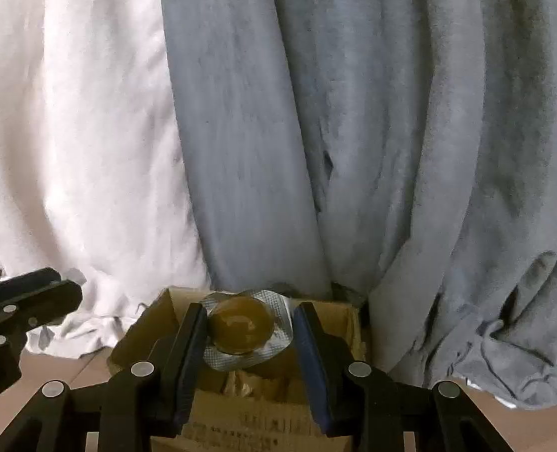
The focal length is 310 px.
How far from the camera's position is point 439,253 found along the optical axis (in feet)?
0.80

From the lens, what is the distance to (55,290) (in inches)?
4.98

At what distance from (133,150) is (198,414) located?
273 millimetres

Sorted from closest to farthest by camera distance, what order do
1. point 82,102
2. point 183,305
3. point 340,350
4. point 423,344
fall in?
point 340,350 < point 82,102 < point 423,344 < point 183,305

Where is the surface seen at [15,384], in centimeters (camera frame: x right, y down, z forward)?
(-41.9, 26.1, 31.1)

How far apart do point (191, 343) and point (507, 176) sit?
34.1 centimetres

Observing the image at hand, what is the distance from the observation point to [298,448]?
0.23 m

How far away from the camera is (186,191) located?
0.36 meters

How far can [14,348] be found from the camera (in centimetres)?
7.5

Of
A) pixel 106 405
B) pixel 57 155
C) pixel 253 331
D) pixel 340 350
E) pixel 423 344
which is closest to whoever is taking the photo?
pixel 106 405

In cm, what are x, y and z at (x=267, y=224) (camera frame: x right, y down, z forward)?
(-1.2, -0.2, 31.8)

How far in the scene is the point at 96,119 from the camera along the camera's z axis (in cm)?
26.8

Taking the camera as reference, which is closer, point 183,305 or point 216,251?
point 183,305

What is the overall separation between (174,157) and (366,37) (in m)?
0.24

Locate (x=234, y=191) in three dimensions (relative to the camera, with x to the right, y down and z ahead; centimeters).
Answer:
(-4.8, -3.8, 33.6)

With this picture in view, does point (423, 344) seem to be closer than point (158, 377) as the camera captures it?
No

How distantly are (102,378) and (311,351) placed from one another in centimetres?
44.3

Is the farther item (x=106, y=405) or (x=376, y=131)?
(x=376, y=131)

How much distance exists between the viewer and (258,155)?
284 mm

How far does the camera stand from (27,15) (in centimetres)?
23.8

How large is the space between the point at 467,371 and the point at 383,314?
0.22m

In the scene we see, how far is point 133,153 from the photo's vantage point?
299 mm

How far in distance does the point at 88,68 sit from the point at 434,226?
14.31 inches
